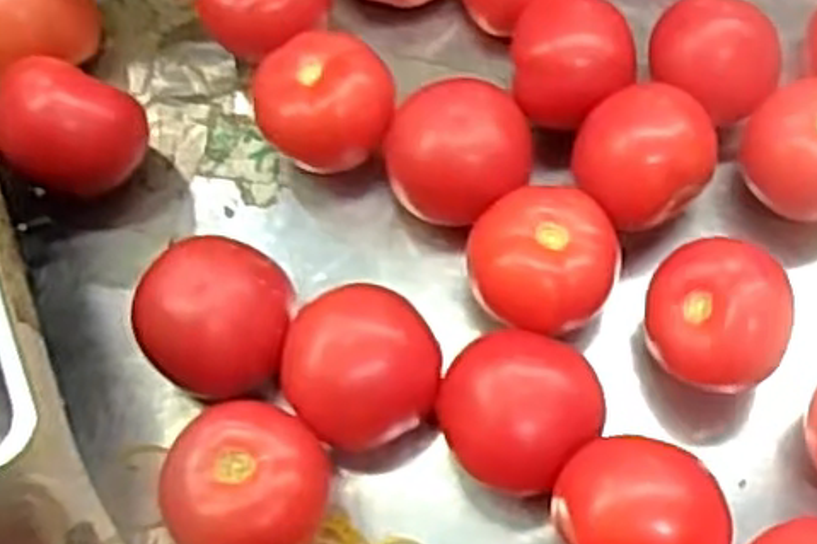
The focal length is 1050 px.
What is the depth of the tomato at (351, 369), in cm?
51.1
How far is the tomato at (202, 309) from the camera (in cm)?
52.1
